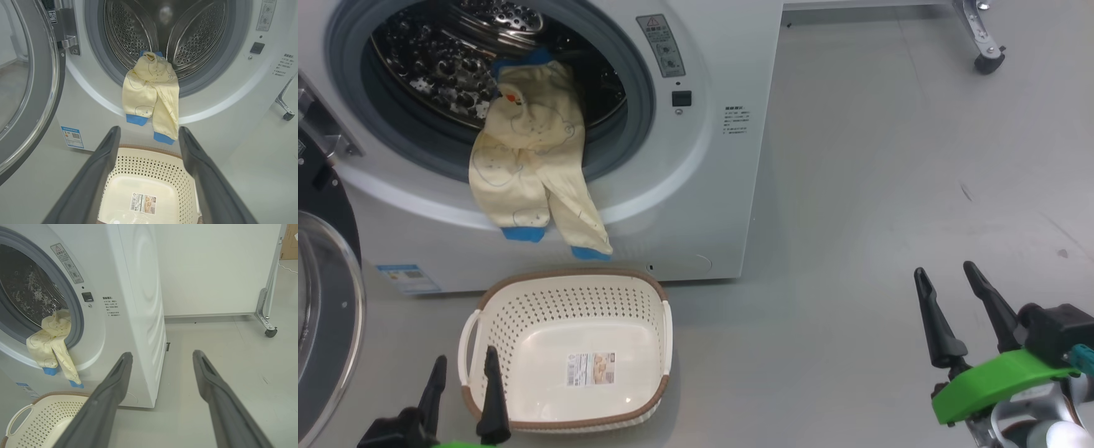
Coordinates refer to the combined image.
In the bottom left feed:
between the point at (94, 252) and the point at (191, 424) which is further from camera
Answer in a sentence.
Given the point at (94, 252) and the point at (191, 424), the farther one from the lens is the point at (191, 424).
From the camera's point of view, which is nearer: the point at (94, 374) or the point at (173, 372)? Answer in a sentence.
Between the point at (173, 372) and the point at (94, 374), the nearer to the camera turns out to be the point at (94, 374).
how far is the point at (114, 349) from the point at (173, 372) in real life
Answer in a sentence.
The straight-line distance between the point at (173, 372) and the point at (114, 349) is 411 millimeters.
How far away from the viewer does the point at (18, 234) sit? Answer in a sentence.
The distance between the camera and the point at (18, 234) comes out to 314 millimeters.
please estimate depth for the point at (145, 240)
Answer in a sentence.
The point at (145, 240) appears at a camera distance of 461 millimeters.
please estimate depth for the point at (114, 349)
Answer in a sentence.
Looking through the camera, the point at (114, 349) is about 431 millimeters away.
